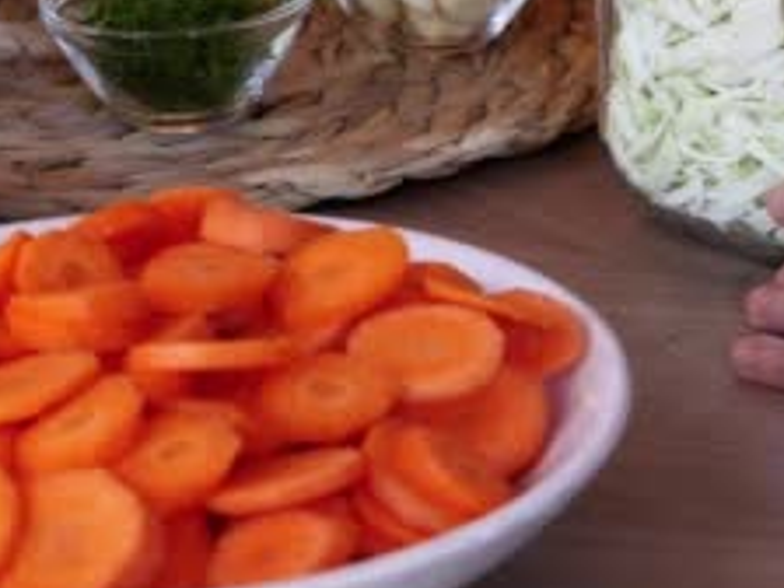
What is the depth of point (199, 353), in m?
0.816
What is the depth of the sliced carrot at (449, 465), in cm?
79.4
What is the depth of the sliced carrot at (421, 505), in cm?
78.4
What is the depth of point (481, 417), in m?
0.838
